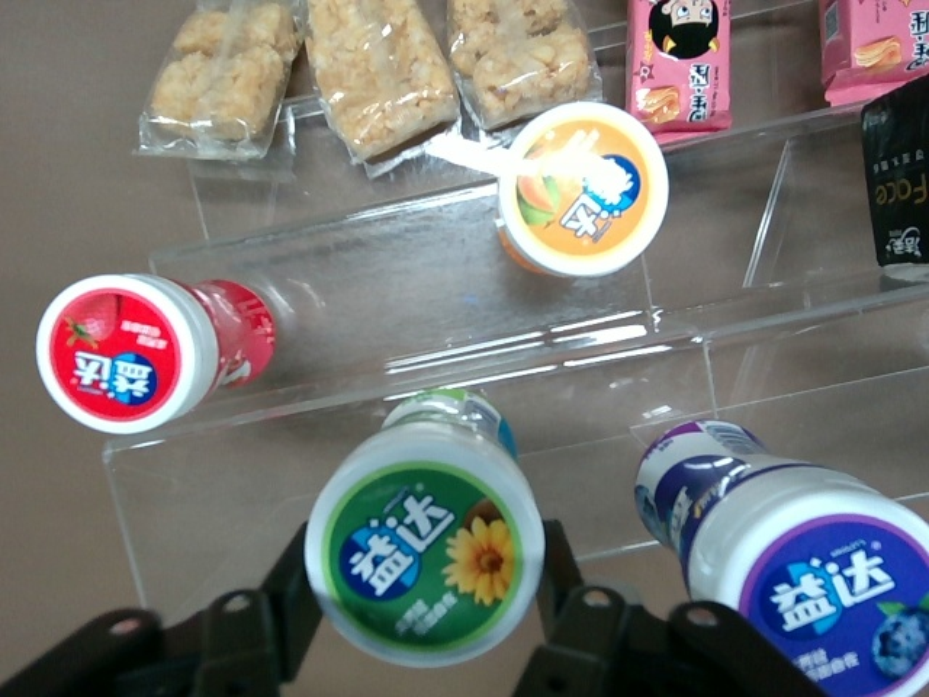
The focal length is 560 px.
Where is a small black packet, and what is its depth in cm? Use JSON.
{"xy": [894, 119], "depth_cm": 22.2}
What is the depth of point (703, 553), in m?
0.137
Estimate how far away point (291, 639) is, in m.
0.117
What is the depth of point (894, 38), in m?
0.268
